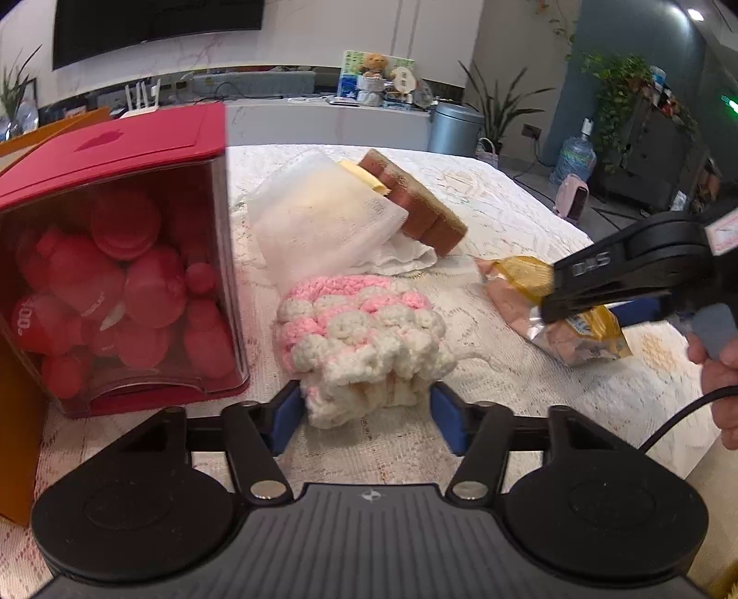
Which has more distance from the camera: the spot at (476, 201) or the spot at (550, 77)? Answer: the spot at (550, 77)
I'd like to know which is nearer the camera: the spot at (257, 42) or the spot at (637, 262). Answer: the spot at (637, 262)
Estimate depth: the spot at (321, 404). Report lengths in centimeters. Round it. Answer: 13 centimeters
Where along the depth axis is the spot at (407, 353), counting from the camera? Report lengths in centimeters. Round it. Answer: 13 centimeters
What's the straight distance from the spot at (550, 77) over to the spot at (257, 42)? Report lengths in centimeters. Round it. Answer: 183 centimeters
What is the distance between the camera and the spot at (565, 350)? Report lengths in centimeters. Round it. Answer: 19 centimeters
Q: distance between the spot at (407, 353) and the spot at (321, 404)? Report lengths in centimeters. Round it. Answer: 4 centimeters
